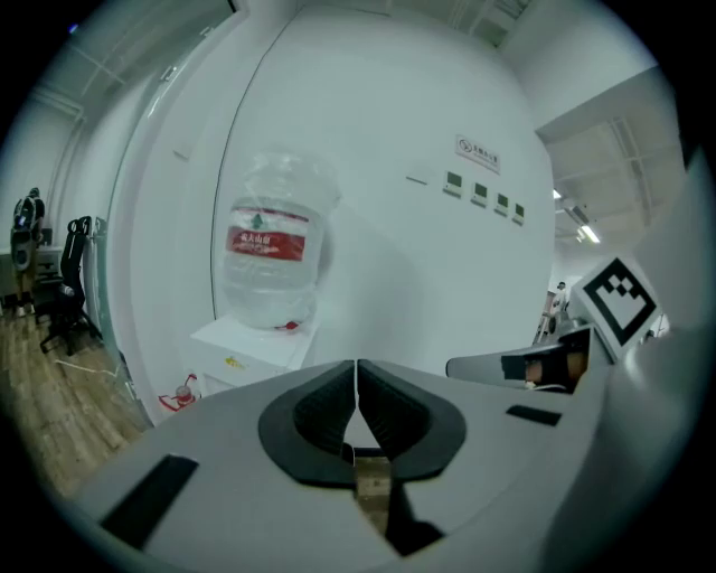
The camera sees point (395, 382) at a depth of 3.2 inches.
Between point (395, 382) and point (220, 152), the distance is 33.5 inches.
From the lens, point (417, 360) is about 24.4 inches away.
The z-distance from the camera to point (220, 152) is 17.2 inches.
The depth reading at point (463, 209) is 21.3 inches.
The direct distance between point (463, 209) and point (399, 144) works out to 13.1 inches.
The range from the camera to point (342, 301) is 22.4 inches.
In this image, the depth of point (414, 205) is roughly 20.9 inches.
